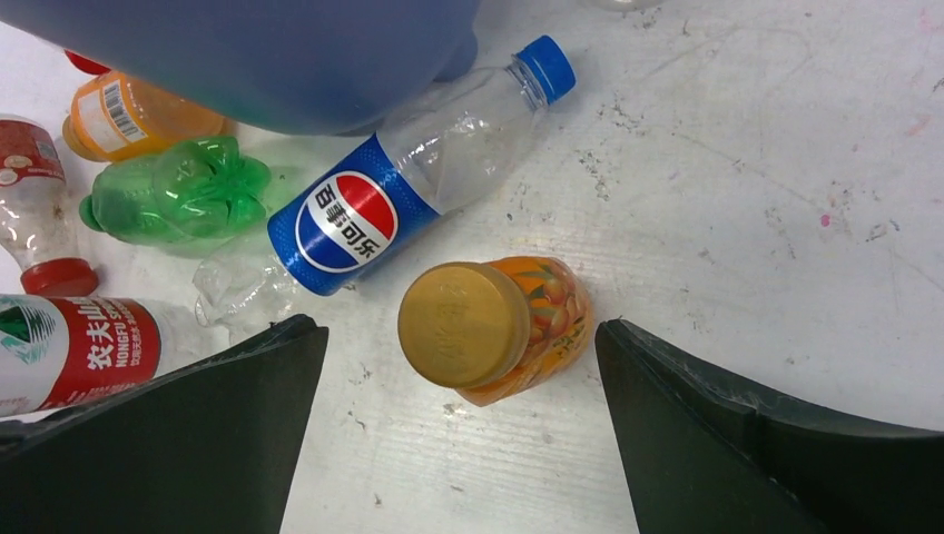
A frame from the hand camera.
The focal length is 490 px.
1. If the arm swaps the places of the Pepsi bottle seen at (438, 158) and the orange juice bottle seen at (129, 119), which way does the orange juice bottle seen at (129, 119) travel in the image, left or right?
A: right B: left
A
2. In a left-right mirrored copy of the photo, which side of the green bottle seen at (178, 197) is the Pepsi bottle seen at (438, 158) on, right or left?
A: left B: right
A
